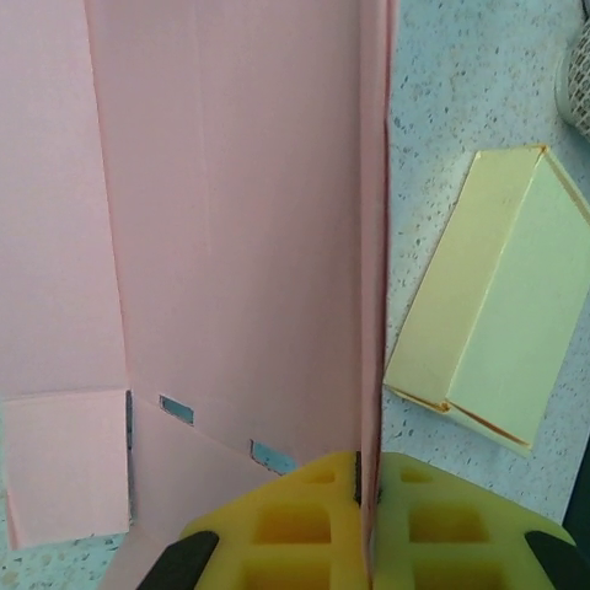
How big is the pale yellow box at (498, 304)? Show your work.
Real size ≈ 15.0 cm
Edge pixels: (455, 418), (555, 158)
Size in pixels = √((555 - 455)² + (418 - 158)²) = 279 px
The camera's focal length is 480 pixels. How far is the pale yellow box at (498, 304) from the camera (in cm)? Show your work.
Distance = focal length · real size / size in pixels = 480 · 15.0 / 279 = 25.8 cm
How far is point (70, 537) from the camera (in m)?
0.17
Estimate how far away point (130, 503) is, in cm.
17.1
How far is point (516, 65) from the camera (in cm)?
30.0
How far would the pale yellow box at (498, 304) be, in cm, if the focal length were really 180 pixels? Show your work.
Distance = focal length · real size / size in pixels = 180 · 15.0 / 279 = 9.7 cm
